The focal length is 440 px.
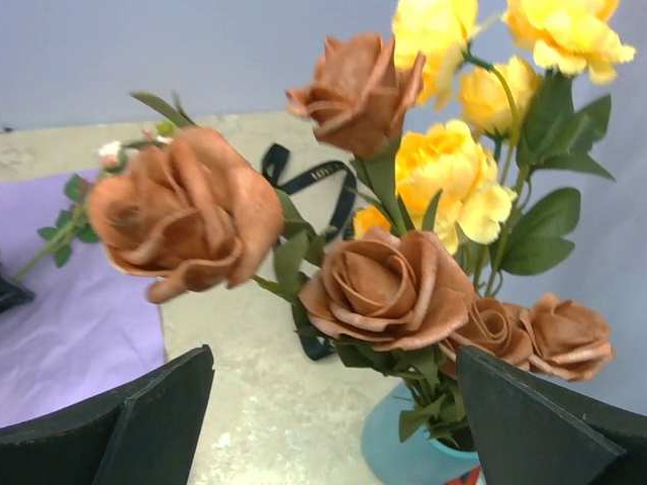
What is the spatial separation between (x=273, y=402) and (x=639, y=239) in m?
0.389

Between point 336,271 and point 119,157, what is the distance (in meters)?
0.559

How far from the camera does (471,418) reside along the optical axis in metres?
0.127

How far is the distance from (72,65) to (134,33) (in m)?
0.104

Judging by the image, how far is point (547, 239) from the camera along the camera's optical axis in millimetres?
247

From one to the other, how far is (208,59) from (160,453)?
64.0 cm

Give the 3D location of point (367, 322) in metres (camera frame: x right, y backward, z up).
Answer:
(0.016, -0.154, -0.028)

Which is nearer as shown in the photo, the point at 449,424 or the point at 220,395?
the point at 449,424

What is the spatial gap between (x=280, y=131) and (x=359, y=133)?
1.929 ft

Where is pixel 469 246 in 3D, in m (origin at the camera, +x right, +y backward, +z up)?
(0.077, -0.228, -0.002)

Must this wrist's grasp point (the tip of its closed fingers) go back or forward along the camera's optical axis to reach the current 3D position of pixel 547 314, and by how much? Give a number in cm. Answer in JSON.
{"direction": "forward", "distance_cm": 5.9}

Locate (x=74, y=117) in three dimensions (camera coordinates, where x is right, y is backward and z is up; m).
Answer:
(-0.384, -0.690, 0.192)

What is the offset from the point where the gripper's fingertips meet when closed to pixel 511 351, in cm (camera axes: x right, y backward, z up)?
(8.1, -4.7, -1.1)

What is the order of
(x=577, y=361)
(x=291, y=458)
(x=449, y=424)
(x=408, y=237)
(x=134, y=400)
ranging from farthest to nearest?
(x=291, y=458) > (x=449, y=424) > (x=577, y=361) > (x=408, y=237) > (x=134, y=400)

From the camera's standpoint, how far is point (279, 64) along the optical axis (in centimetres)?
66.6

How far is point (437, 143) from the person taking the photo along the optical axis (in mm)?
198

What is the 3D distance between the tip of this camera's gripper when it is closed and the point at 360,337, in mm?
19

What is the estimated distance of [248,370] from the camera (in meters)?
0.515

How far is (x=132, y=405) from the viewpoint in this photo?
8.8 cm

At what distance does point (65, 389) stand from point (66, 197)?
0.273 meters

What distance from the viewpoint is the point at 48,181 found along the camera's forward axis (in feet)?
2.101

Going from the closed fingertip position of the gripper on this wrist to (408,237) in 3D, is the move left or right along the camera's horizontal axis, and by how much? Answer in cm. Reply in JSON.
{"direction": "right", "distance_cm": 2.8}

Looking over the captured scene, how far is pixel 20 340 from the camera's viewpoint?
519mm

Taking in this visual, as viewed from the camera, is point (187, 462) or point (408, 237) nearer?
point (187, 462)

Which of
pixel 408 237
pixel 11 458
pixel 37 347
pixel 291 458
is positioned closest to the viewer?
pixel 11 458

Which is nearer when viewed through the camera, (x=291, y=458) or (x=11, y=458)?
(x=11, y=458)

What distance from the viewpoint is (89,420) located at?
77mm
